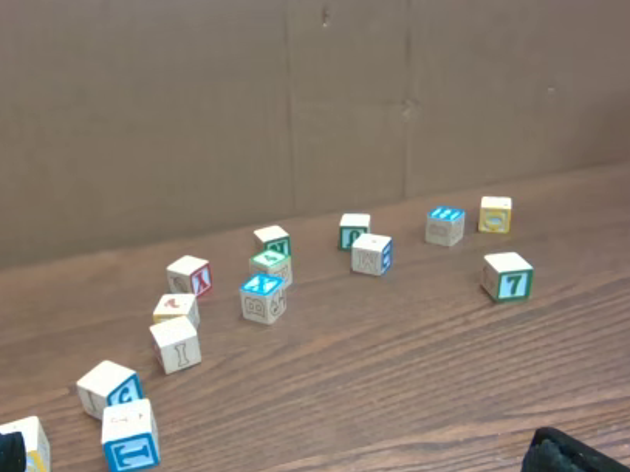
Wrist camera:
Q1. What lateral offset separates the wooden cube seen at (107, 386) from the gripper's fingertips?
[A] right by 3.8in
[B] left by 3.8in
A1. [B] left by 3.8in

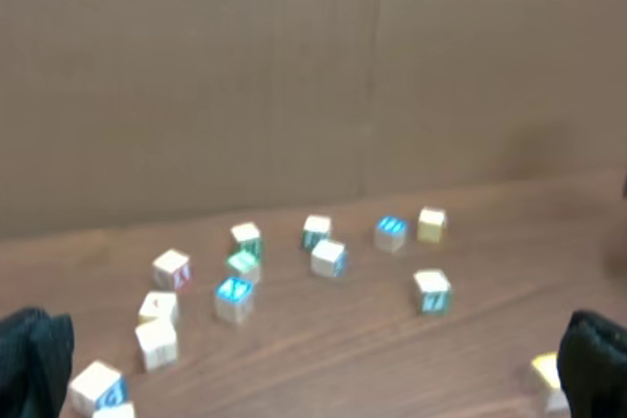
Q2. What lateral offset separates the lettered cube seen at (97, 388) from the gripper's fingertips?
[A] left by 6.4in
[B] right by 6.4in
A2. [A] left by 6.4in

